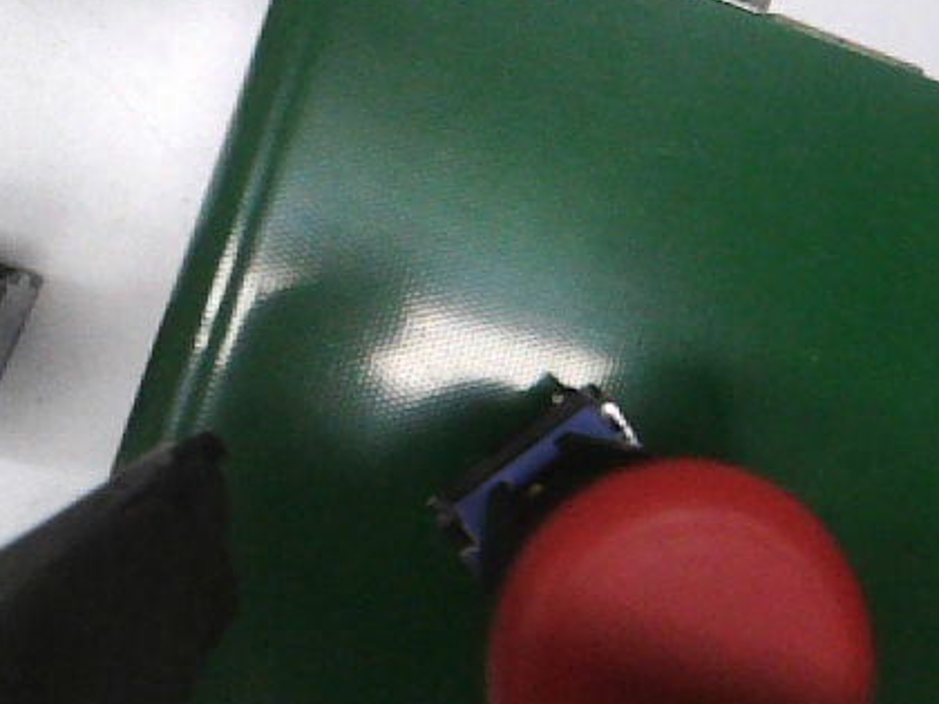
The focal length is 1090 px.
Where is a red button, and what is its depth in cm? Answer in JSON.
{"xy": [683, 664], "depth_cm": 11.0}
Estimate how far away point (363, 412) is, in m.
0.171
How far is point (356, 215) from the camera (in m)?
0.173
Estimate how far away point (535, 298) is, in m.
0.180
